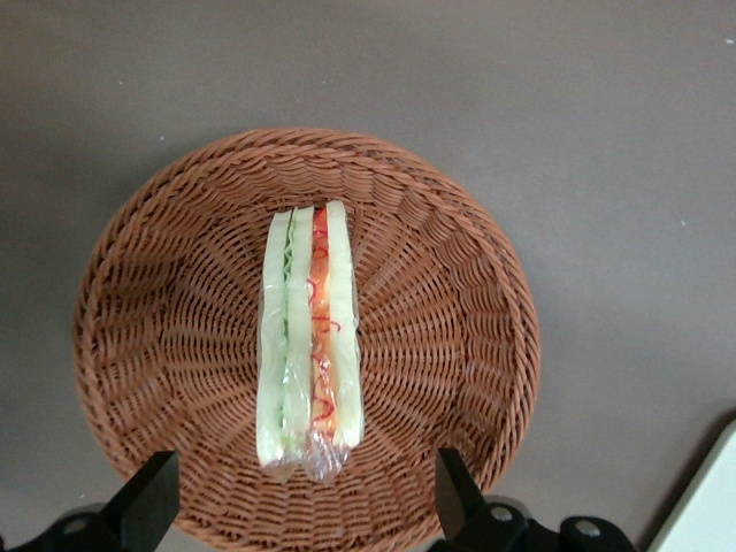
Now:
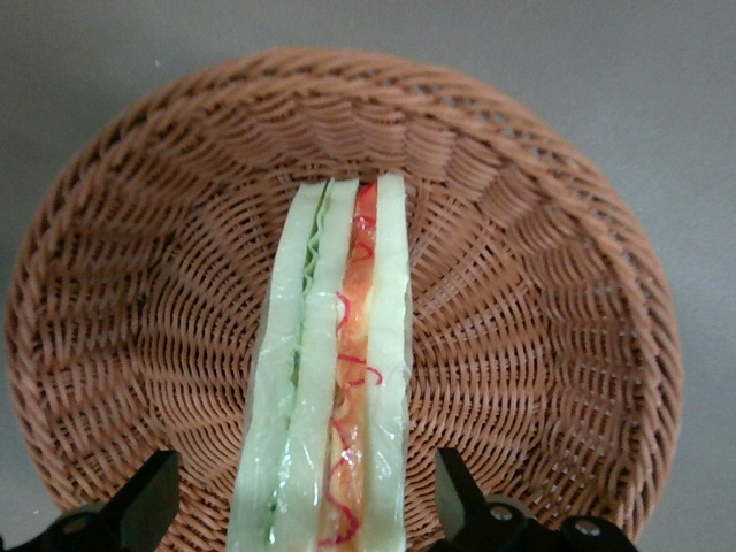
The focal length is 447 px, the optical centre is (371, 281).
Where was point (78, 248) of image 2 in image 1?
[122, 273]
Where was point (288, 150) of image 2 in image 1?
[262, 191]
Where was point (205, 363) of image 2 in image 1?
[214, 351]
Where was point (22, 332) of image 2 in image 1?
[86, 337]
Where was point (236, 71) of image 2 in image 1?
[228, 146]
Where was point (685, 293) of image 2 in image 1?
[548, 262]
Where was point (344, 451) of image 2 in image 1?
[321, 370]
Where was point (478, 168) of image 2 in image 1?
[391, 192]
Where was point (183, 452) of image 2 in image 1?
[202, 424]
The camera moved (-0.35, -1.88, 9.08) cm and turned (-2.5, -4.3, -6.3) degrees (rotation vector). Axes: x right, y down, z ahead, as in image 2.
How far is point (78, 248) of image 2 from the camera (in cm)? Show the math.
Same point in image 1: (122, 273)
Lens distortion: small
With the camera's turn undone = (122, 273) rotated by (2.5, 4.3, 6.3) degrees = (167, 230)
Shift in x = 167 − 78 = 89 px
Pixels from centre = 167 − 371 = -204 px
Depth = (focal length × move right − pixels from centre × move ahead) ÷ shift = (447 × (-0.35) − (-204) × 9.08) ÷ 89 = (-156.45 − (-1852.32)) ÷ 89 = 1695.87 ÷ 89 = 19.1 cm
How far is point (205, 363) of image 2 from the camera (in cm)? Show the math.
Same point in image 1: (214, 351)
Lens distortion: small
With the camera's turn undone = (214, 351) rotated by (2.5, 4.3, 6.3) degrees = (246, 314)
Shift in y = 314 − 363 = -49 px
Pixels from centre = 314 − 281 = 33 px
Depth = (focal length × move down − pixels from centre × move ahead) ÷ shift = (447 × (-1.88) − 33 × 9.08) ÷ (-49) = (-840.36 − 299.64) ÷ (-49) = -1140 ÷ (-49) = 23.3 cm
